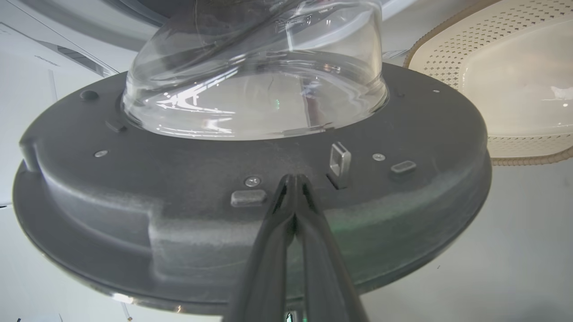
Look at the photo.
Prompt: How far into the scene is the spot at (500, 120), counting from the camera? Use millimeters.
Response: 379 millimeters

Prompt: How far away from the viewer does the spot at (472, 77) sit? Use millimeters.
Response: 351 millimeters

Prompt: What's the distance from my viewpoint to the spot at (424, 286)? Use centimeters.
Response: 51.9 centimeters

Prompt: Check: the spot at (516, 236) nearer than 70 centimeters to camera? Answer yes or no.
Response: yes

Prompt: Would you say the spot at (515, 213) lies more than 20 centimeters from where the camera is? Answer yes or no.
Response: yes

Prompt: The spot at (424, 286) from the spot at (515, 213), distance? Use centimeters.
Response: 25.9 centimeters

